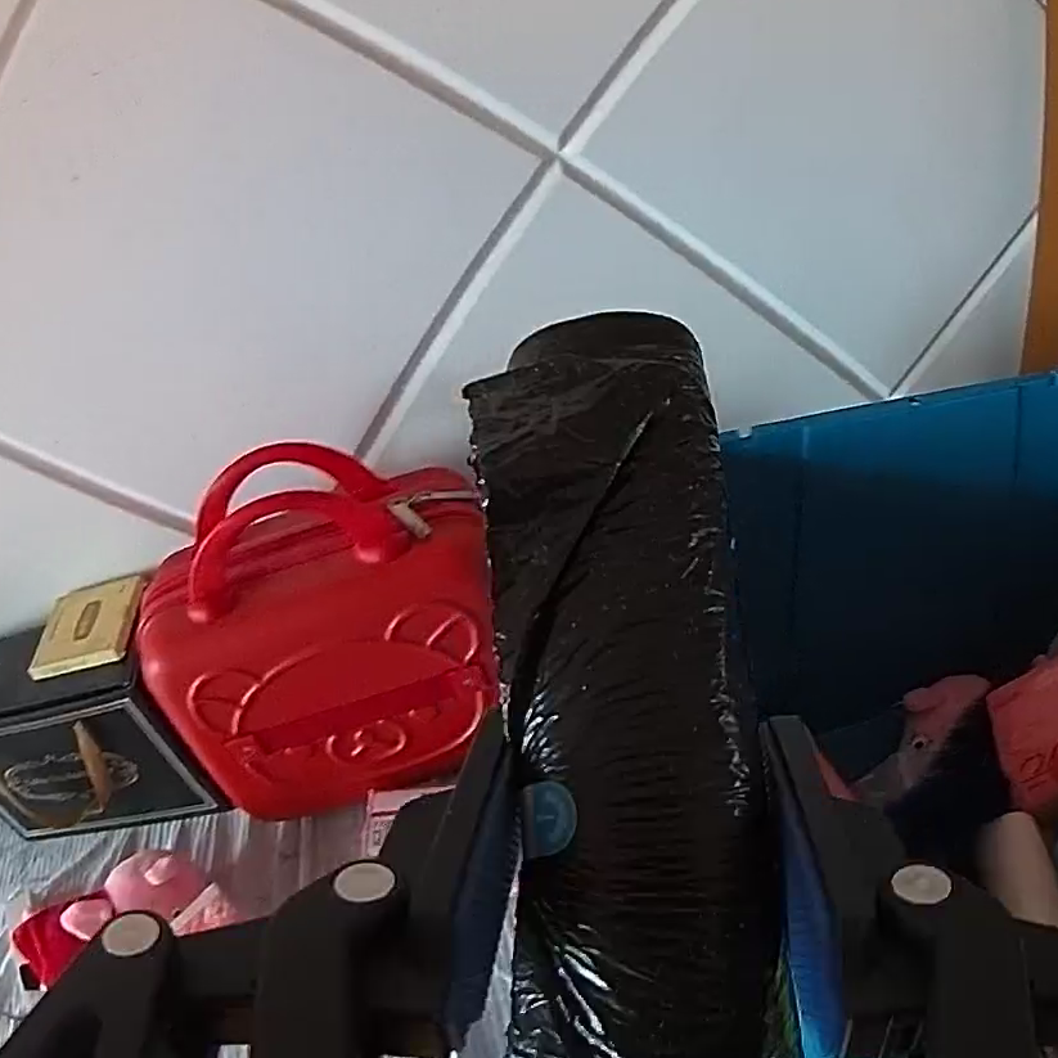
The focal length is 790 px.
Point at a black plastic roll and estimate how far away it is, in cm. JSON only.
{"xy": [638, 770], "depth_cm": 9.5}
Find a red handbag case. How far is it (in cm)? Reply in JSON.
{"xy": [316, 642], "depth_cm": 50.9}
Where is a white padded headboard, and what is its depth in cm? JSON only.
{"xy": [381, 115], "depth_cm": 48.2}
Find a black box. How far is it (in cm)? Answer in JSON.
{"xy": [46, 732], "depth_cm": 51.8}
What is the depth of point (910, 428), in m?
0.489
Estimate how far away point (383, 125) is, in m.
0.488
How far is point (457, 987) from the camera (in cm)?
6.8
